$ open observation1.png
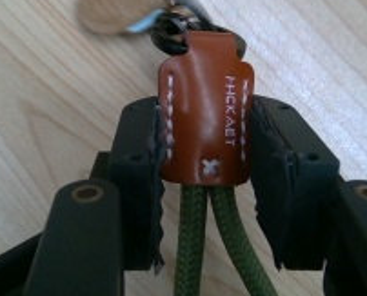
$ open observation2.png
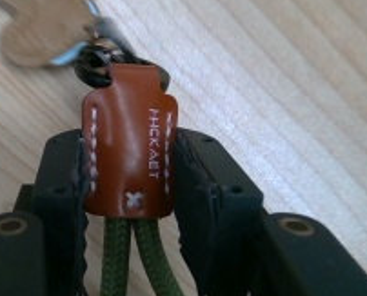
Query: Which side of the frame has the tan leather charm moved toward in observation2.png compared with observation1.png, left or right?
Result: left
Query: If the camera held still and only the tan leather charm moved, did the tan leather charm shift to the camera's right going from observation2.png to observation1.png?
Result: yes
